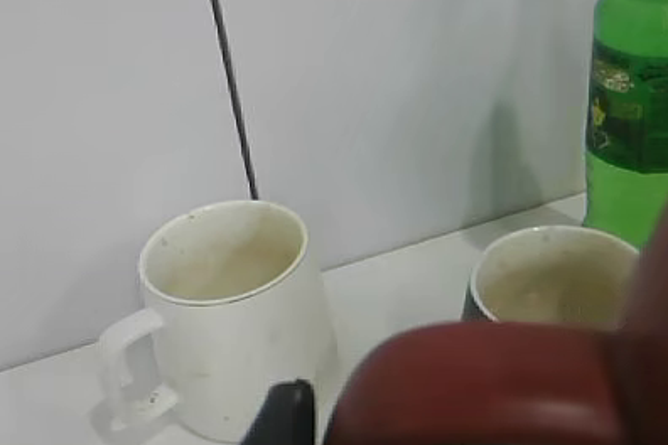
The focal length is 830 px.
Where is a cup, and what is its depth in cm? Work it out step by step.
Position in the image: (235, 321)
Edge pixels: (98, 349), (325, 301)
Span in pixels = √((325 − 98)² + (349 − 301)²) = 232 px
True span ≈ 10.9 cm
Depth = focal length × true span / span in pixels = 830 × 10.9 / 232 = 39.0 cm
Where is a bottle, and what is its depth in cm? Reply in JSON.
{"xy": [667, 17], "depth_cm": 34.8}
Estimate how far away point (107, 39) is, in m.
0.396
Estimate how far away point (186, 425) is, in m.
0.417
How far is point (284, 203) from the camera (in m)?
0.477
